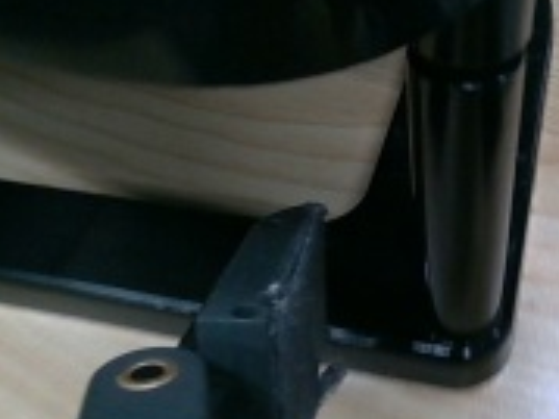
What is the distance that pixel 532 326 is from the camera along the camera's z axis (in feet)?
0.465

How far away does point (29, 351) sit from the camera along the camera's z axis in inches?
6.50

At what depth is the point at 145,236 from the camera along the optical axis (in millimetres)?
172

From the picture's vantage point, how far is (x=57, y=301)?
16.9 cm

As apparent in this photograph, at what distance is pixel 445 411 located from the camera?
0.134 meters

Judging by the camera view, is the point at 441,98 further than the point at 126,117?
No

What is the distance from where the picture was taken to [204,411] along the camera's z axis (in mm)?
64

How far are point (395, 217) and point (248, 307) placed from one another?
91 mm

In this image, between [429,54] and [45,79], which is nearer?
[429,54]

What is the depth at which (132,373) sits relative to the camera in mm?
72

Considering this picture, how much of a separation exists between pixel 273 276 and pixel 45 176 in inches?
5.45

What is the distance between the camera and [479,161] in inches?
3.26

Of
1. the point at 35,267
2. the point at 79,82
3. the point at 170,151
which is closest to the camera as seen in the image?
the point at 35,267

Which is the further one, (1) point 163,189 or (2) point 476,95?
(1) point 163,189

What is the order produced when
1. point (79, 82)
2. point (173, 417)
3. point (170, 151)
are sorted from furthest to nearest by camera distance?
point (79, 82)
point (170, 151)
point (173, 417)

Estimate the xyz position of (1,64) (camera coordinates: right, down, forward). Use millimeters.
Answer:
(-89, -47, 244)

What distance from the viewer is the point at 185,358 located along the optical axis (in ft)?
0.240

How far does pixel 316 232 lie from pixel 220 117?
0.116 metres

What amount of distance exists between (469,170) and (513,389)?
70 mm

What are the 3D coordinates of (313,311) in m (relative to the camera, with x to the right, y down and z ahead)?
(0.005, 0.014, 0.091)

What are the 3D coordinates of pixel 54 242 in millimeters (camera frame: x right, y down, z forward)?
(-53, 8, 176)

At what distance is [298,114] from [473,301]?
4.12 inches
